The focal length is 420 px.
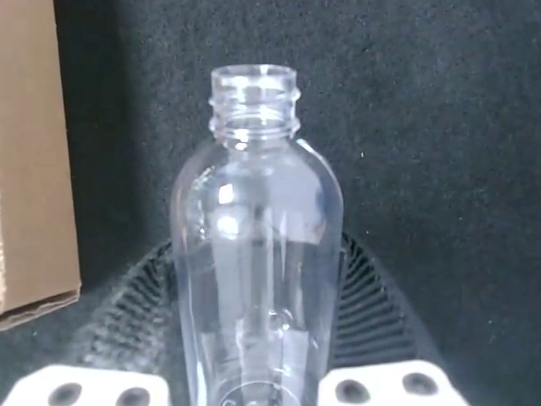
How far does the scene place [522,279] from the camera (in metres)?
0.162

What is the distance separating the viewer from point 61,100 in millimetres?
169

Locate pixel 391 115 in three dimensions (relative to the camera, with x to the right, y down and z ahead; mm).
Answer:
(49, -35, 168)

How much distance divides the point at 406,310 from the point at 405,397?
2.7 cm

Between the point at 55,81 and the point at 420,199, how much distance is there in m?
0.151

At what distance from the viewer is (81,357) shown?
96 millimetres

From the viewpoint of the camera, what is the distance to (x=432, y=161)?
0.167 metres

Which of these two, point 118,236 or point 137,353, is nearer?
point 137,353

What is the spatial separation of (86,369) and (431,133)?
0.144 m

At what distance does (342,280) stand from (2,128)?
113 mm

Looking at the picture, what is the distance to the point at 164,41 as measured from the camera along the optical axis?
176mm

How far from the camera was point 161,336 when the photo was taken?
0.110 meters

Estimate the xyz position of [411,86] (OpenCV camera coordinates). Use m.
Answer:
(0.057, -0.047, 0.169)

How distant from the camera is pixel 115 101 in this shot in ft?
0.574

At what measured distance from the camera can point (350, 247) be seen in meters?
0.138

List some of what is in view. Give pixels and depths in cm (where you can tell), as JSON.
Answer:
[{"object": "uncapped clear bottle", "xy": [257, 215]}, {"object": "box", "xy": [23, 160], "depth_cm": 13.9}]

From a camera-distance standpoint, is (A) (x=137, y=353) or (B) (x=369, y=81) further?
(B) (x=369, y=81)
